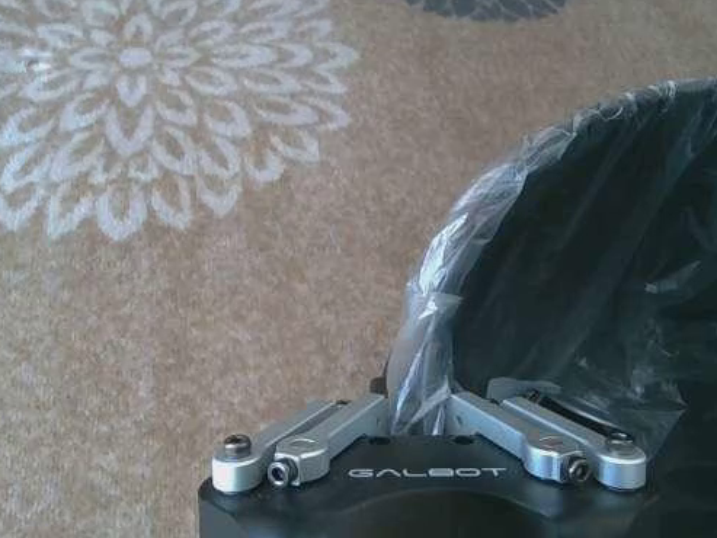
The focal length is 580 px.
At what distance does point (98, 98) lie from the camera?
0.55 meters

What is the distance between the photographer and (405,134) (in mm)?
569

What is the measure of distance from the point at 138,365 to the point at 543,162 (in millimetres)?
348

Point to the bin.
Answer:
(668, 335)

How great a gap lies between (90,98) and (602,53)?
570 mm

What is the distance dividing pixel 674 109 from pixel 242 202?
38.3 centimetres

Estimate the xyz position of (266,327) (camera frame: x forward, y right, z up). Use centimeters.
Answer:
(45.0, -7.1, -4.6)

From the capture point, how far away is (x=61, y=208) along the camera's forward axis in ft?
1.59

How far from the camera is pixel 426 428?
15.8 cm

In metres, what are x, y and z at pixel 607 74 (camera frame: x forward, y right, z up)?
(0.650, 0.290, 0.226)

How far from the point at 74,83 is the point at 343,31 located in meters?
0.28

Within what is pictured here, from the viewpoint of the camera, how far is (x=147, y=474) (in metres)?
0.39

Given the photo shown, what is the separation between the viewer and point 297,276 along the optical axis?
18.75 inches

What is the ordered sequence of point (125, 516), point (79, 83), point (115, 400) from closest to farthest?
point (125, 516) < point (115, 400) < point (79, 83)

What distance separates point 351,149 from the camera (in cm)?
55.3

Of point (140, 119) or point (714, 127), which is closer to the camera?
point (714, 127)

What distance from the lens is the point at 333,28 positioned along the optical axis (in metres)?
0.64

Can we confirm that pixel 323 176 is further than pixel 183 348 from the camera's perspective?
Yes
